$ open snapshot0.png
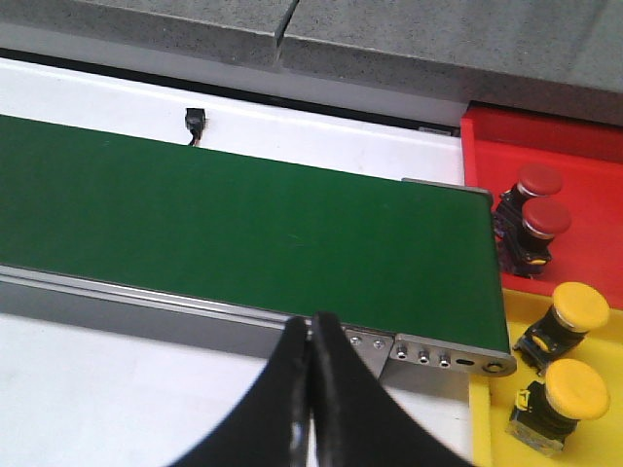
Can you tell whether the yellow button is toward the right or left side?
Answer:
right
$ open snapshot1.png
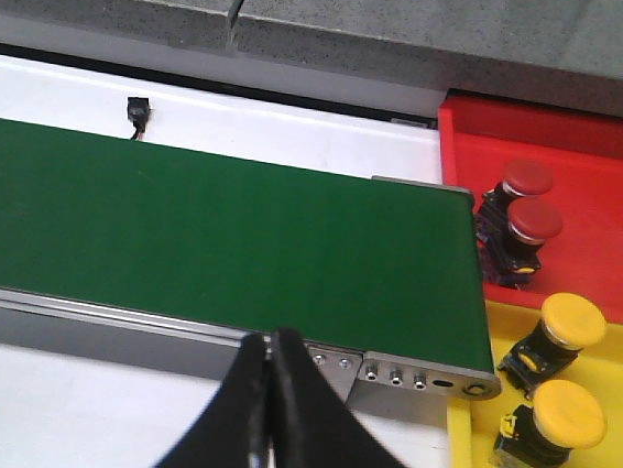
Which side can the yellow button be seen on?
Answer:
right
